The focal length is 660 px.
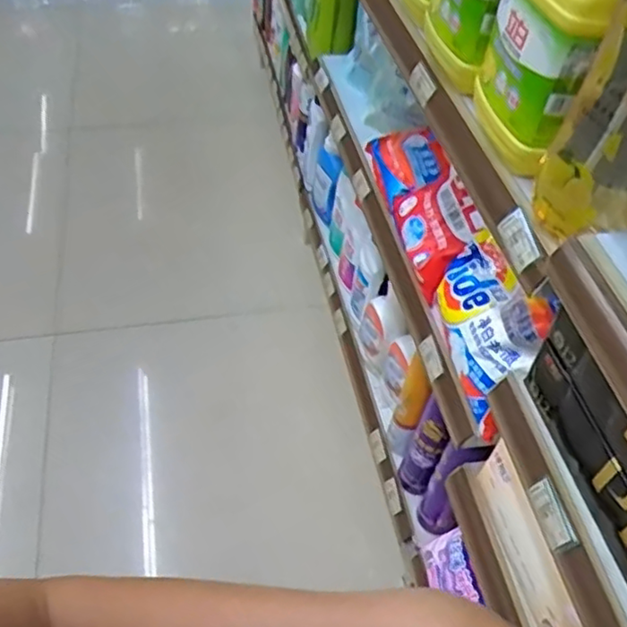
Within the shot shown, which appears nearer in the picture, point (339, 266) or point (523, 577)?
point (523, 577)

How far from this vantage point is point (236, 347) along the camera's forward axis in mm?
1483

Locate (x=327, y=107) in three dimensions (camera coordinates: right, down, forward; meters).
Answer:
(0.028, -0.408, 1.299)

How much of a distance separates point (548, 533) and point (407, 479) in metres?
0.497

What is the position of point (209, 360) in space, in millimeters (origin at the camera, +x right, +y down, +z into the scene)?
(-239, 108, 1503)

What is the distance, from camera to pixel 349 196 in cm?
128.3

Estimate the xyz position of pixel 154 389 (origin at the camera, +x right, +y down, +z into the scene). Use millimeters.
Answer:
(-371, 177, 1529)

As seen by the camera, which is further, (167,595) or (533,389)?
(533,389)

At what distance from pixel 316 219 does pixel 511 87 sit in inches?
35.12

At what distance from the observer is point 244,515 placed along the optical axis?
171.8 cm

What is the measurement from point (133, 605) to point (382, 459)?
33.57 inches

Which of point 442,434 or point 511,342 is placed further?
point 442,434

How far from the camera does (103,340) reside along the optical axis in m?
1.409

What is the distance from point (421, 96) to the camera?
782 millimetres

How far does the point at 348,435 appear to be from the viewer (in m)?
1.656

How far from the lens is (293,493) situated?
171.0 cm

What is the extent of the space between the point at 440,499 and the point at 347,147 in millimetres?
622

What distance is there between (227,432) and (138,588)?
126.4cm

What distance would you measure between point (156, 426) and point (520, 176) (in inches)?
47.53

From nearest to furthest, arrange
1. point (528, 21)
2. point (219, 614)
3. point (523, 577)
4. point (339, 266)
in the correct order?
point (219, 614)
point (528, 21)
point (523, 577)
point (339, 266)

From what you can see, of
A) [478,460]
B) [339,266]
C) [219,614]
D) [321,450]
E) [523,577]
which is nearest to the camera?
[219,614]

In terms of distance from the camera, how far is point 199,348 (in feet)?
4.794

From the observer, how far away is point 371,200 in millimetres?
1066
